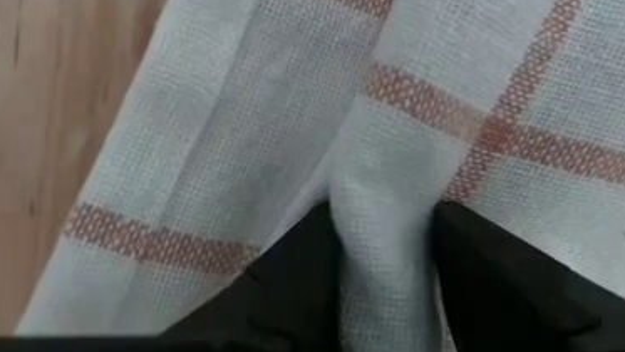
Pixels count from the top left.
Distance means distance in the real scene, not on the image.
point (156, 227) to point (240, 118) straight line: 2.6 cm.
point (433, 275) z distance from camera: 10.6 cm.
point (99, 27) range from camera: 9.8 cm.
depth reading for point (240, 118): 10.6 cm.
viewer distance to point (242, 24): 10.2 cm.
camera-to-point (562, 195) distance: 11.0 cm.
